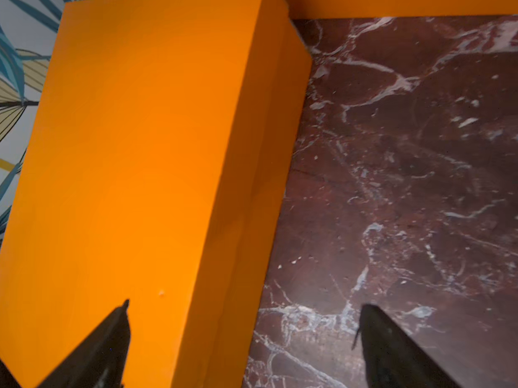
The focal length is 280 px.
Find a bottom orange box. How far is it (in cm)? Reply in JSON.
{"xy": [154, 178], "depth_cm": 20.2}
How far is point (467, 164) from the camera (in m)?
0.21
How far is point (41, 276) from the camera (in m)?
0.25
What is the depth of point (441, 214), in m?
0.22
